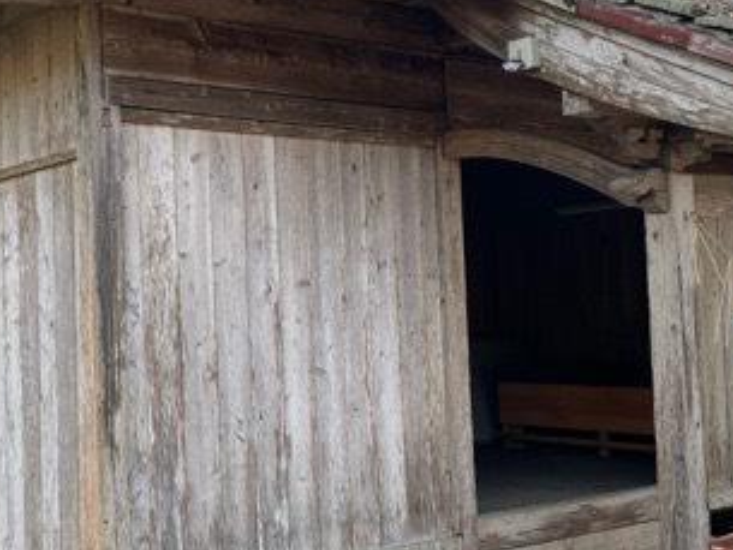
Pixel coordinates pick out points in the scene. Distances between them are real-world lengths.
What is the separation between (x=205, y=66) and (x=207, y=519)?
6.34 ft

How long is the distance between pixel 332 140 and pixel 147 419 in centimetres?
158

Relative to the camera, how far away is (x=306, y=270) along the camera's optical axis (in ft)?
16.4

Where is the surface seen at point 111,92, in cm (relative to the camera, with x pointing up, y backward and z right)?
(74, -438, -103)

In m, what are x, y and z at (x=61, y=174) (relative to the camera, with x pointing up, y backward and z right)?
(0.43, -4.60, -1.30)

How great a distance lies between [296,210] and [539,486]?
316 centimetres

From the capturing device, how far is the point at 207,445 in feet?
15.2

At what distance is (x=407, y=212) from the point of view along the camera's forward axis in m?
5.43

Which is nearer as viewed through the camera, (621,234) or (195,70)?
(195,70)

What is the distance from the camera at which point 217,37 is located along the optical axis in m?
4.74

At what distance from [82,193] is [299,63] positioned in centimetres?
123

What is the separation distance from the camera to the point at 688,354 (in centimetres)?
450

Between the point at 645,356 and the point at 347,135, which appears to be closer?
the point at 347,135

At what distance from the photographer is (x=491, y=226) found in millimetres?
10550

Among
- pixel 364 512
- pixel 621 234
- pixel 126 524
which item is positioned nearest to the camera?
pixel 126 524

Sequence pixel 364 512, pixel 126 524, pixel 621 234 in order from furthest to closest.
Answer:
pixel 621 234, pixel 364 512, pixel 126 524

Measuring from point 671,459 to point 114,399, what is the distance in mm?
2232

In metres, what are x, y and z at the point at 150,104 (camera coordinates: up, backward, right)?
(0.71, -4.50, -0.90)

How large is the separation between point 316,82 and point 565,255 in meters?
5.53

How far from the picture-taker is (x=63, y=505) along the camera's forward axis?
4.58 meters

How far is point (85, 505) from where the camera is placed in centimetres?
439

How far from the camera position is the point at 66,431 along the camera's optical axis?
4.56 meters
